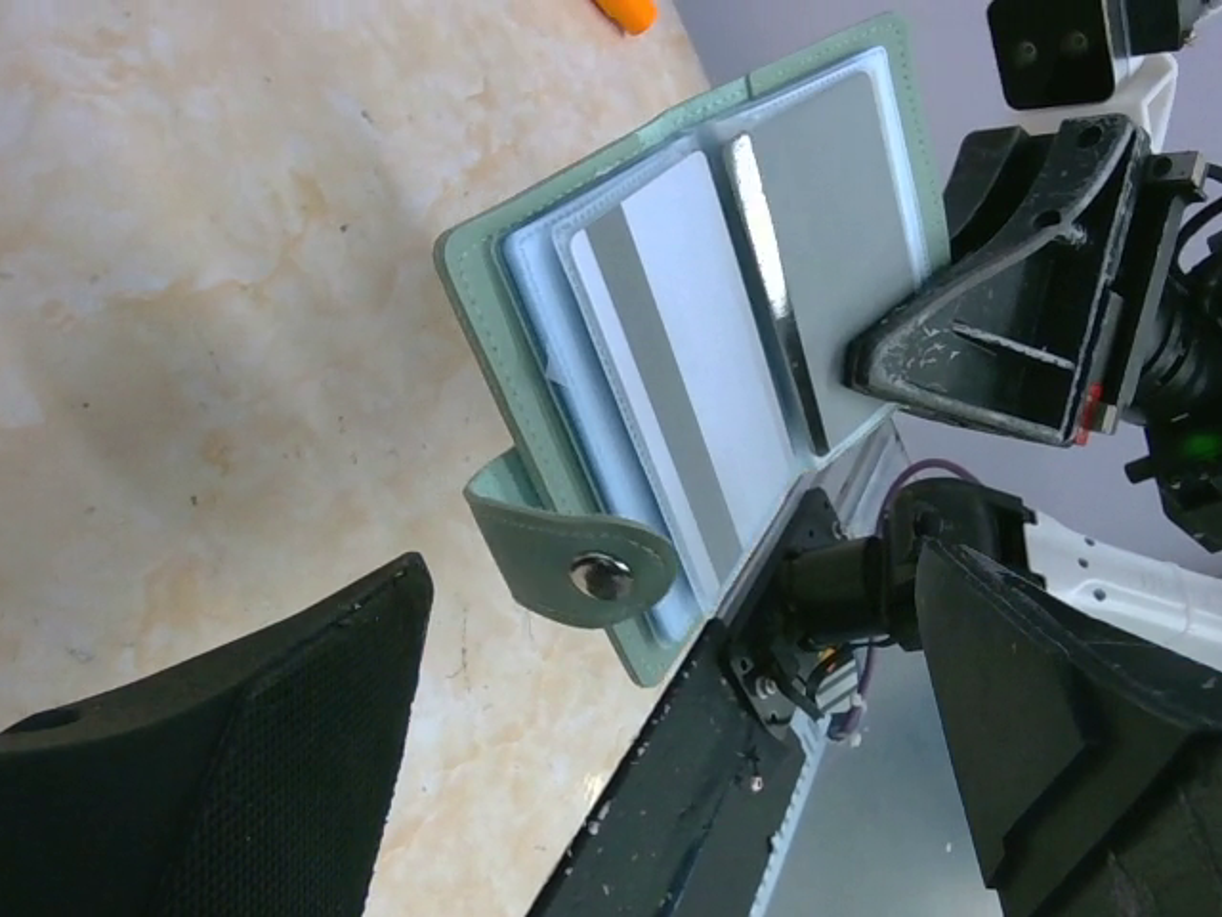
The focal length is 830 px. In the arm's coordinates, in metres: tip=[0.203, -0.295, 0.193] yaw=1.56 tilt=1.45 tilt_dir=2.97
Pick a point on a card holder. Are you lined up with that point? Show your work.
Card holder: at (585, 562)
Where the gripper would land if lowered vertically: (208, 698)
Gap right in the picture: about -0.015 m, ignoring height (the point only appears right of the landing spot because of the viewpoint)
Gap up in the picture: about -0.002 m
Picture right, in the arm's axes = (cos(yaw), sin(yaw)) = (cos(1.56), sin(1.56)) = (0.011, 1.000)
Picture up, in the arm's axes = (-sin(yaw), cos(yaw)) = (-1.000, 0.011)
Move = gap right * picture right + gap up * picture up = -0.015 * (0.011, 1.000) + (-0.002) * (-1.000, 0.011) = (0.002, -0.015) m
New position = tip + move = (0.203, -0.295) + (0.002, -0.015) = (0.205, -0.310) m
Length of the move = sqrt(0.002^2 + (-0.015)^2) = 0.015 m
Lined up (within 0.02 m)? 0.015 < 0.02, so yes
